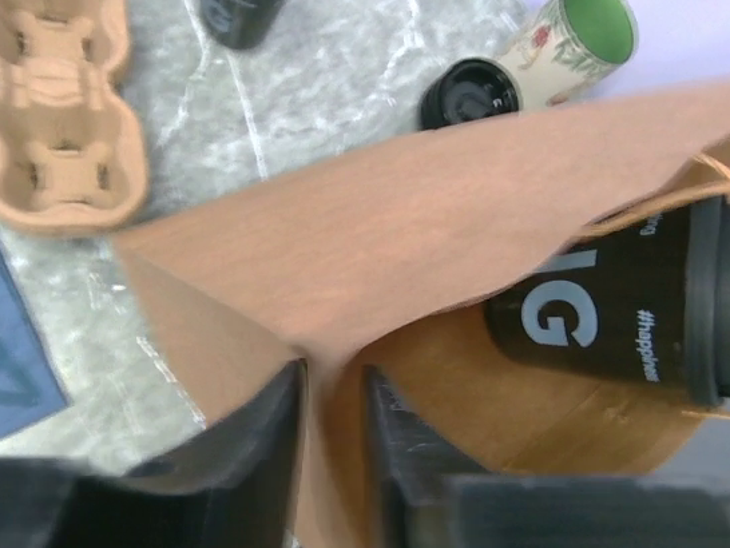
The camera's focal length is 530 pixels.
Measured against the claw, the black cup seen at (657,302) lies right.
Moving straight along its axis, the tool tip reaches the level of the black cup seen at (657,302) after 4.1 cm.
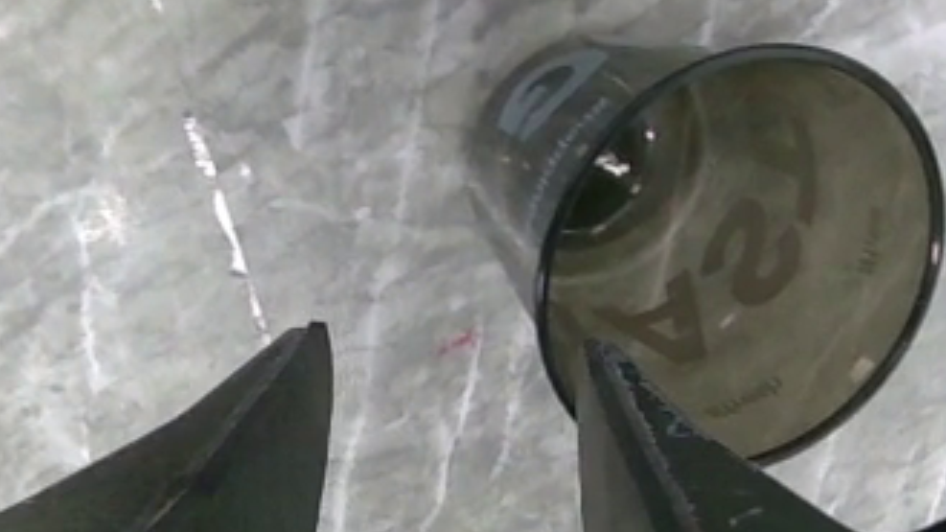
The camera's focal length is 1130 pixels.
Measured against the claw, the cup seen at (726,217) lies right.
Moving straight along its axis, the tool tip reaches the level of the cup seen at (726,217) after 10.6 cm.
